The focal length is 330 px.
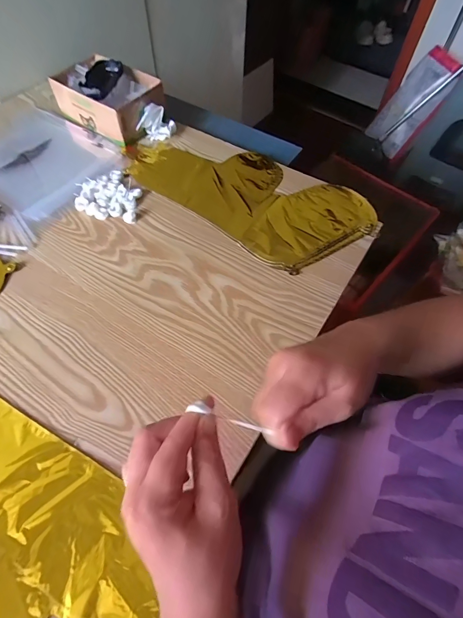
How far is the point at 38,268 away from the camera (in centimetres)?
48.4

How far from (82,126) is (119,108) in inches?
4.99

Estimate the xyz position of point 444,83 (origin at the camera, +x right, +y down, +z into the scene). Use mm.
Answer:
(1133, -1194, 1749)

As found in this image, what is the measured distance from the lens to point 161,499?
0.628 feet

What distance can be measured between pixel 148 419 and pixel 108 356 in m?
0.097

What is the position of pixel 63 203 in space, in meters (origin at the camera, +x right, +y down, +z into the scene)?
(-0.277, -0.173, 0.543)

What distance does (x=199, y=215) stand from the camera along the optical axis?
21.48 inches

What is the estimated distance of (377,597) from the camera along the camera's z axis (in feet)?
0.584

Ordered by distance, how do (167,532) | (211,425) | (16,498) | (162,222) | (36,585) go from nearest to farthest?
(167,532), (211,425), (36,585), (16,498), (162,222)

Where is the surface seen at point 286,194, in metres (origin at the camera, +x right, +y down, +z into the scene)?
(0.096, -0.200, 0.576)

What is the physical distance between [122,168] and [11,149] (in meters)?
0.221

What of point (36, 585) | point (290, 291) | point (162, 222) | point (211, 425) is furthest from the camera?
point (162, 222)

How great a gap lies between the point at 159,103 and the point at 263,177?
253 mm

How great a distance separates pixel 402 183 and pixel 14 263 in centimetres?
190.7

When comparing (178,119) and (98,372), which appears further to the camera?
(178,119)

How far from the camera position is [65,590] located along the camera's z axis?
291 mm

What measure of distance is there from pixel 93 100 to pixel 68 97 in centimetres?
7.9

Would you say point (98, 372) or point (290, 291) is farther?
point (290, 291)

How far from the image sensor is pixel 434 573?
0.174 m

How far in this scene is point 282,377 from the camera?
22.8 centimetres

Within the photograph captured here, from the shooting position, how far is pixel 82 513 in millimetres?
322

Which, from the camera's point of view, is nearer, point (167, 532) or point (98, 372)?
point (167, 532)

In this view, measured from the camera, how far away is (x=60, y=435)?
1.184ft
